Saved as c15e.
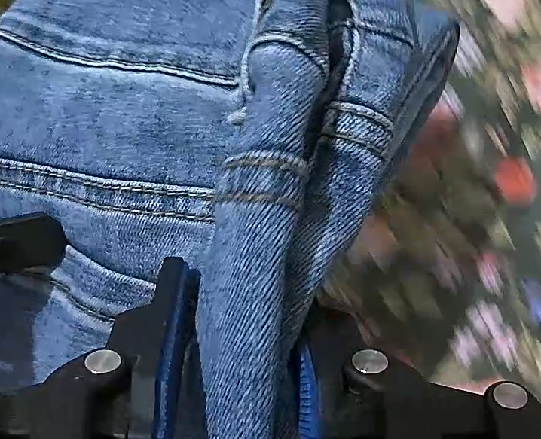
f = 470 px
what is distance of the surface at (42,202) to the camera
0.143m

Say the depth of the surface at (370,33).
0.106m

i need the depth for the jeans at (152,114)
0.134m

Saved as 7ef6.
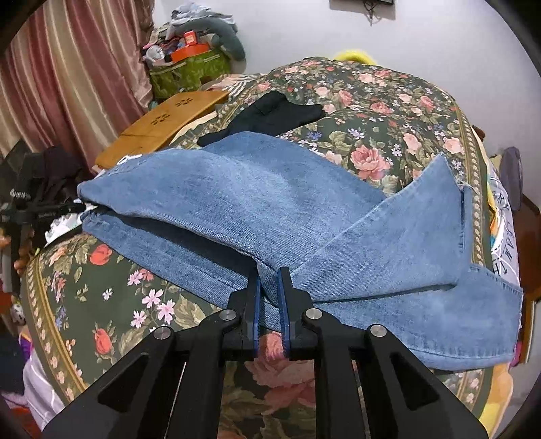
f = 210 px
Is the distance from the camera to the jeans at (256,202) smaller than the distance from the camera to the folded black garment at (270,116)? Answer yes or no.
Yes

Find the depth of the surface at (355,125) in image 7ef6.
0.294m

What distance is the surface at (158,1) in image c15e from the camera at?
0.142m

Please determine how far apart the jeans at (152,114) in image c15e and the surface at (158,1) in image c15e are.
0.043m

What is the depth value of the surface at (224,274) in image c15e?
0.091m

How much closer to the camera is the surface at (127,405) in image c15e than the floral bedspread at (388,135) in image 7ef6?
0.210m

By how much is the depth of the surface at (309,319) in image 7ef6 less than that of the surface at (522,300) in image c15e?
0.137m

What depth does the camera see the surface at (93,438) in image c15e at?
0.063m

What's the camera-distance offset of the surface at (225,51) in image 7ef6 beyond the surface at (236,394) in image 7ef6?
1.109m

